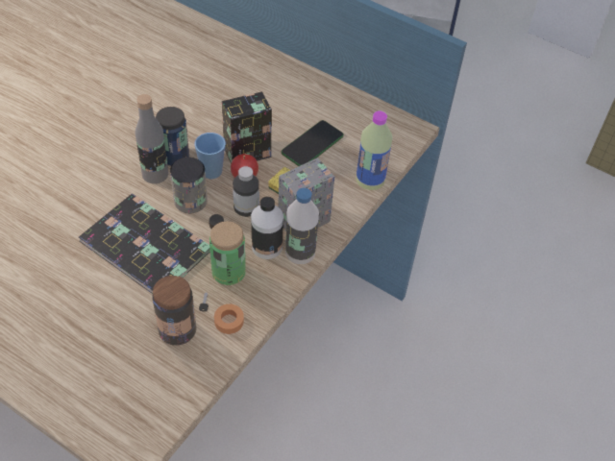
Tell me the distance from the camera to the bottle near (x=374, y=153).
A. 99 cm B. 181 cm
B

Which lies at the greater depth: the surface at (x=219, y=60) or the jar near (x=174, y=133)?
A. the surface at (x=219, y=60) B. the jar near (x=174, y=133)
A

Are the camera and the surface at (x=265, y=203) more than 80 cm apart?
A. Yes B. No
A

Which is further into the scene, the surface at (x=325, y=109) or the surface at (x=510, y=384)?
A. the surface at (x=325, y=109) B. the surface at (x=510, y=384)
B

